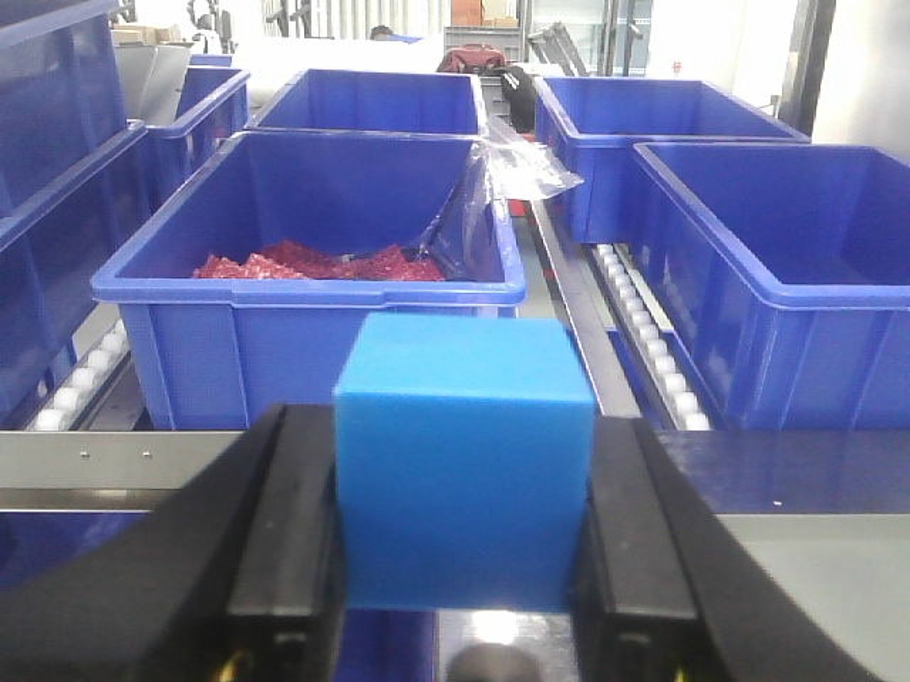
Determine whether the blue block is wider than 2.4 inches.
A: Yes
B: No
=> B
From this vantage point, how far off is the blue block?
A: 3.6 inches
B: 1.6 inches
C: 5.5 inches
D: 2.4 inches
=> A
